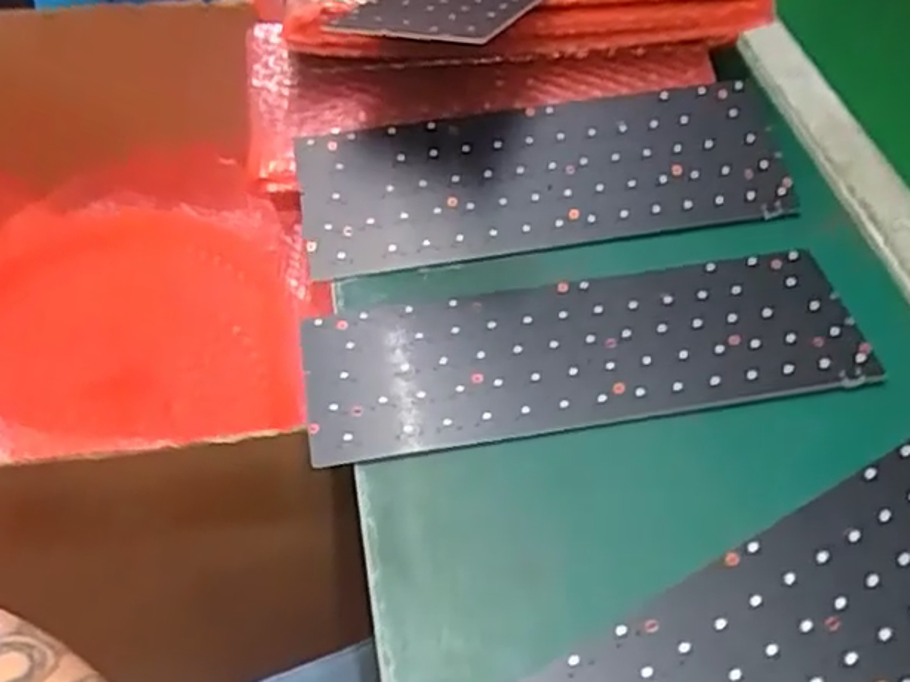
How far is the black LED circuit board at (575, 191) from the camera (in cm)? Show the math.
Endpoints: (302, 210), (776, 146)
Real size ≈ 27.8 cm
Size in pixels = √((776 - 302)² + (210 - 146)²) = 478 px
Focal length ≈ 960 px
Distance = focal length · real size / size in pixels = 960 · 27.8 / 478 = 55.8 cm
